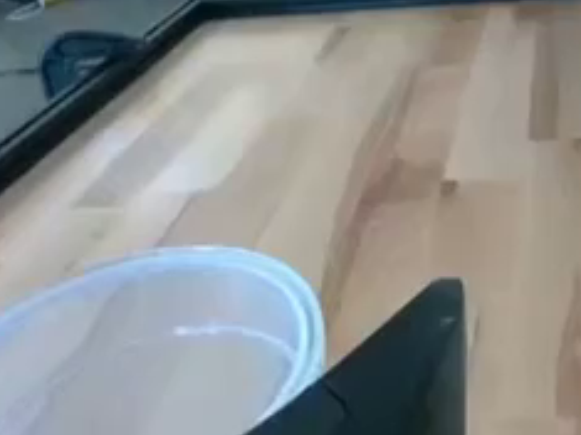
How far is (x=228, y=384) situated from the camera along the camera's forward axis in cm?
26.3

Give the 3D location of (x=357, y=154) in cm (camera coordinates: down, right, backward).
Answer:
(-2.9, 3.1, -37.3)

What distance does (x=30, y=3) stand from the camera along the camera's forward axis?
131.31 inches

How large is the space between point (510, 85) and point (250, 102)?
0.450ft

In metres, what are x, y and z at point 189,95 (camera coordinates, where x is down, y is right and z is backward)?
(-0.067, -0.052, -0.457)

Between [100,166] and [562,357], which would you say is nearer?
[562,357]

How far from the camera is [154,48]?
0.520 m

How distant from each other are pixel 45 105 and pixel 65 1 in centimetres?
301.8

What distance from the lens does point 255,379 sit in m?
0.260

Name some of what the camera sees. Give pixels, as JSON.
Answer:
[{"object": "clear cup", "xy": [112, 379]}]

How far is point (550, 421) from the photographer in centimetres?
23.1

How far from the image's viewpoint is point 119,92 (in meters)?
0.488

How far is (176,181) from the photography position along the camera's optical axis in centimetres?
38.9

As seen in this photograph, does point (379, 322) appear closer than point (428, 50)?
Yes

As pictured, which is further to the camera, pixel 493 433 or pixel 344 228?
pixel 344 228

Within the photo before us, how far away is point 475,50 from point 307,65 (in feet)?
0.312

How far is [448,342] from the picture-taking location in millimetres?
85

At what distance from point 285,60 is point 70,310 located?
22.9cm
